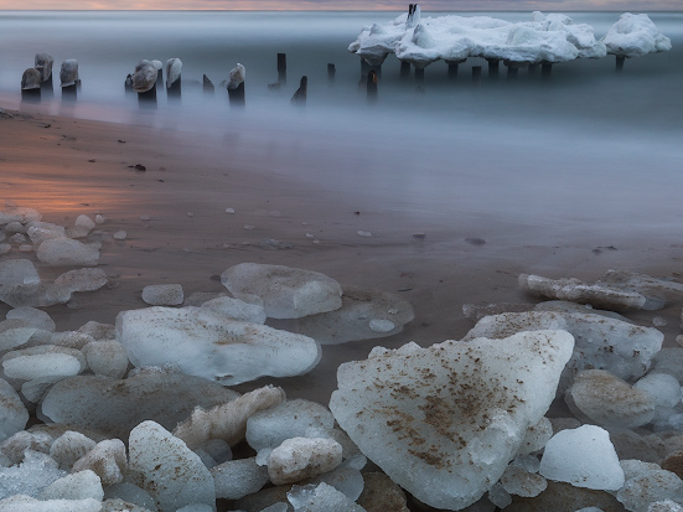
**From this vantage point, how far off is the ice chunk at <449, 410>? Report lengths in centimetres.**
184

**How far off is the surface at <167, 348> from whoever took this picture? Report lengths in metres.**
2.30

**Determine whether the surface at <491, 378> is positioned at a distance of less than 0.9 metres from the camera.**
no

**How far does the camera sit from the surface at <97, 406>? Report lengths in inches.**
80

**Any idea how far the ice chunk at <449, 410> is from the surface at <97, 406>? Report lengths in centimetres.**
78

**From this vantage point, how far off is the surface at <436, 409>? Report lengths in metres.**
1.84

